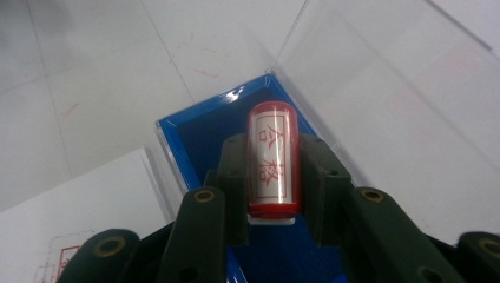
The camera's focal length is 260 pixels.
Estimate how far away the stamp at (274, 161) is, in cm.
9.9
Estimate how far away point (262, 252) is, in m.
0.129
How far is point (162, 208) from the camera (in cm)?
14.9
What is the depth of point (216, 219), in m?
0.063
